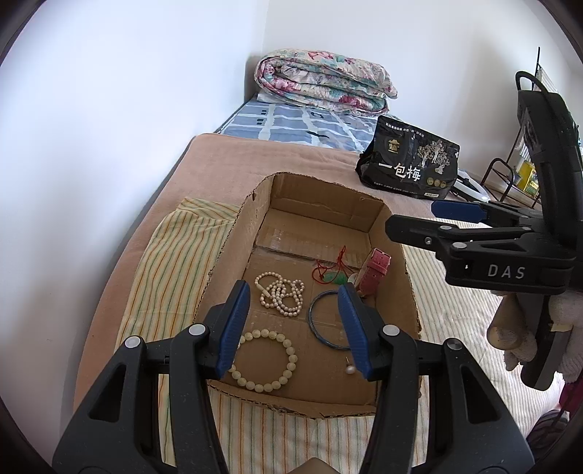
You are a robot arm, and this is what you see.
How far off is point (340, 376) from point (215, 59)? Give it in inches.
It's about 28.7 inches.
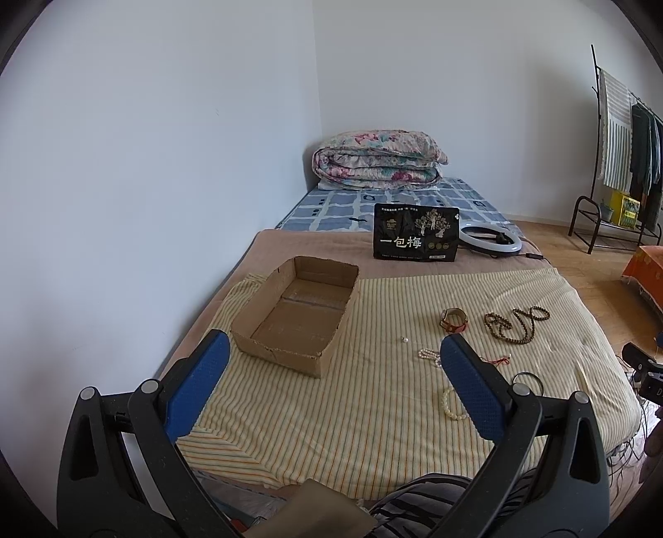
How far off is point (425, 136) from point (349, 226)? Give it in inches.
It's about 29.6 inches.
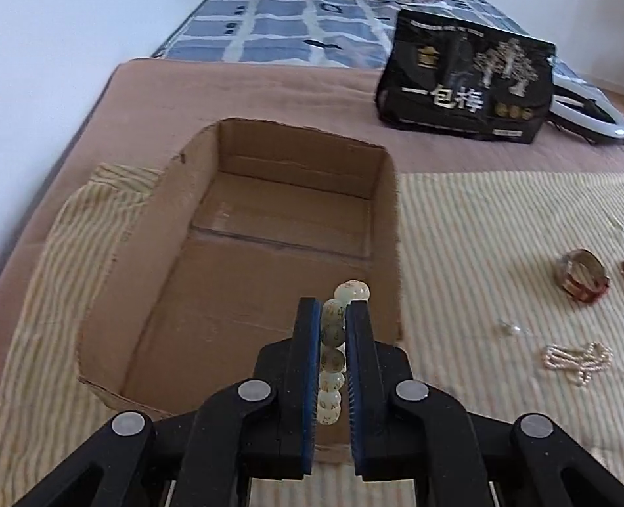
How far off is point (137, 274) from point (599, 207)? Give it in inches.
It's about 20.1 inches.
